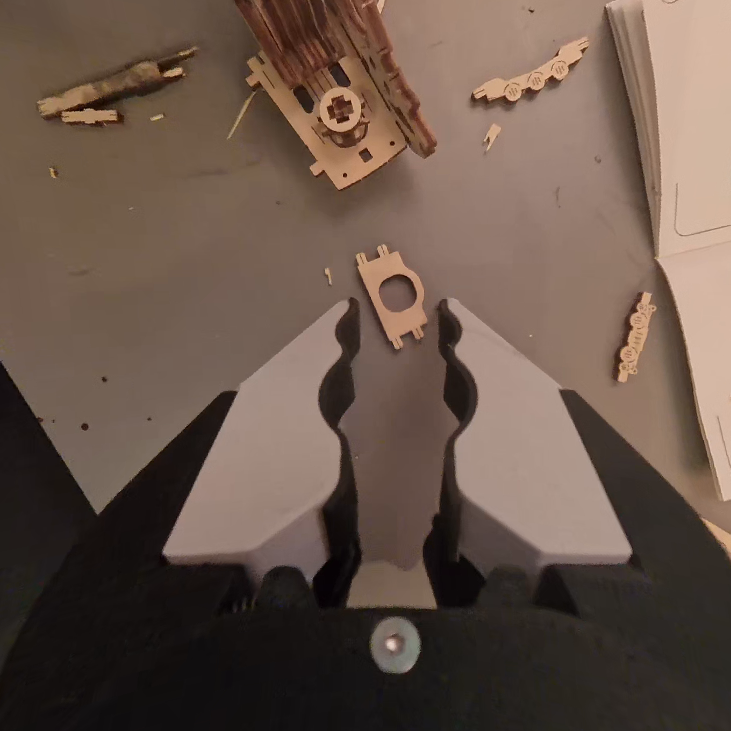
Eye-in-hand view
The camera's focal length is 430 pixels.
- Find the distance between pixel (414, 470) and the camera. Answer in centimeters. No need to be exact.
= 16
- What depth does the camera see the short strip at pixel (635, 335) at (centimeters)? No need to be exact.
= 14
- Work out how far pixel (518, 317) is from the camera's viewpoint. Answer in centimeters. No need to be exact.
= 15
